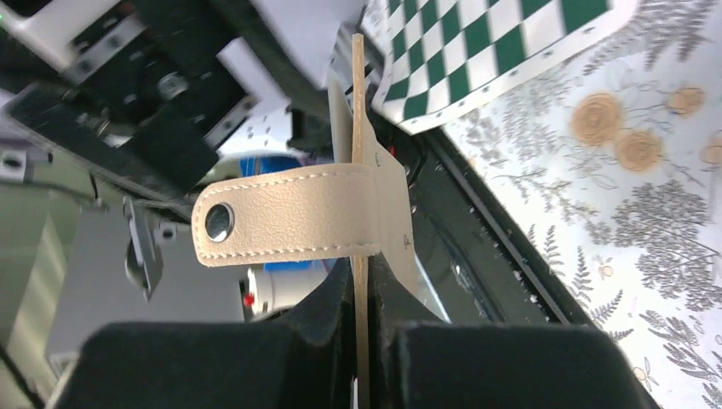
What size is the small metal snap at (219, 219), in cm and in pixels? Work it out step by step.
Actual span ~ 1.1 cm
Opposite edges: (219, 204), (219, 241)
Apparent span = 241 - 204 = 37 px
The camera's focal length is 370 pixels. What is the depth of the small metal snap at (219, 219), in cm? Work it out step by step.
Distance = focal length * actual span / apparent span = 370 * 1.1 / 37 = 11.0 cm
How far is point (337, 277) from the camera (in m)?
0.108
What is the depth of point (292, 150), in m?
0.485
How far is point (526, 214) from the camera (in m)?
0.343
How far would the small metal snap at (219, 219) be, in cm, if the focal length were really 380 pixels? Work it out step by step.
Distance = focal length * actual span / apparent span = 380 * 1.1 / 37 = 11.3 cm
